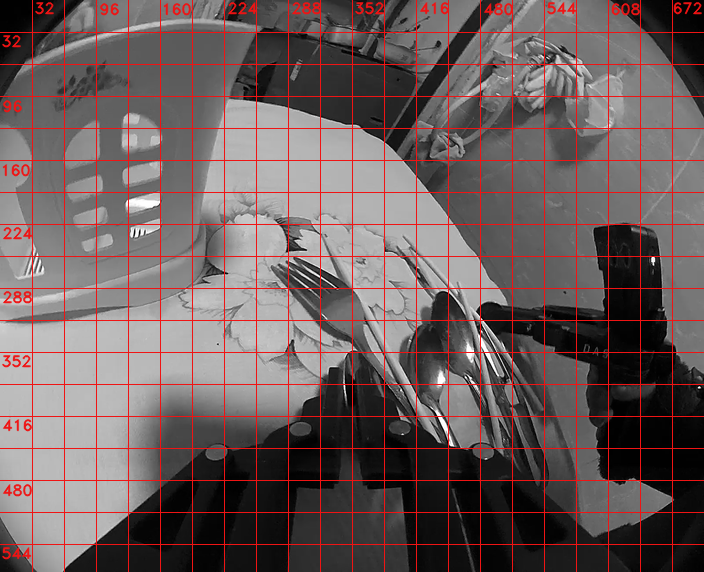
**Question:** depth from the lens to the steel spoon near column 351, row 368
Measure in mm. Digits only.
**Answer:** 127

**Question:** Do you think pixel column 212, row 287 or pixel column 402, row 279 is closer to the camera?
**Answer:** pixel column 212, row 287

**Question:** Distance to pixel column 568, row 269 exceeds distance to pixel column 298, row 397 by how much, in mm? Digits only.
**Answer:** 382

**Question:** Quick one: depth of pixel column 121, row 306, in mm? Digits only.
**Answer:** 104

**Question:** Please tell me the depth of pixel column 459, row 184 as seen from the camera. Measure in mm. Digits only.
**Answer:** 779

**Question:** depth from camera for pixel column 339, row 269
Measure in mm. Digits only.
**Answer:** 178

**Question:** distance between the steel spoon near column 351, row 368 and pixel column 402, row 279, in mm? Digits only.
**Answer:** 99

